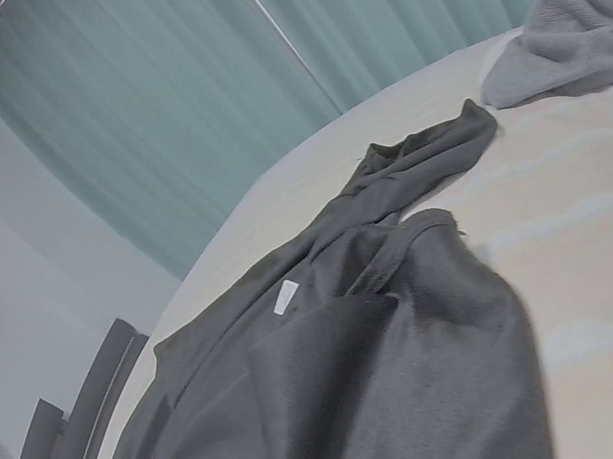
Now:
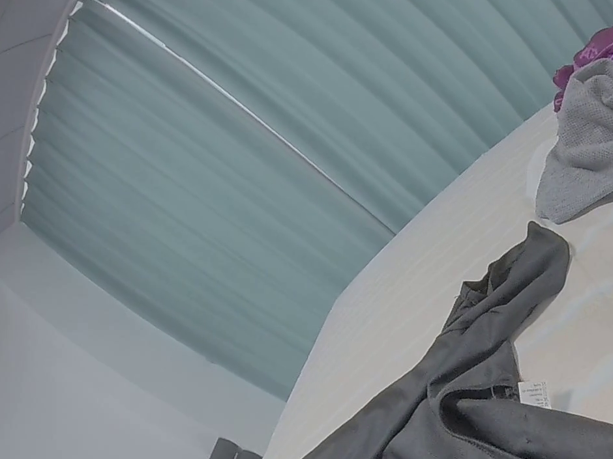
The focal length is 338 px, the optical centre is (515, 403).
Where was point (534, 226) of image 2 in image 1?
[470, 104]
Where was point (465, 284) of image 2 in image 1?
[373, 147]
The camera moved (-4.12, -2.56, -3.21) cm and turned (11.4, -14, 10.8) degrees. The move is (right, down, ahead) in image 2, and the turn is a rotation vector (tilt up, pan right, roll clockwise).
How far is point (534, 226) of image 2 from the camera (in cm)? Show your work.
Match in image 1: (470, 104)
Lens distortion: too large to triangulate
Estimated depth ≈ 33.4 cm
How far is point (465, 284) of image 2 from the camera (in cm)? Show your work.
Match in image 1: (373, 147)
Lens distortion: too large to triangulate
Estimated depth ≈ 32.3 cm
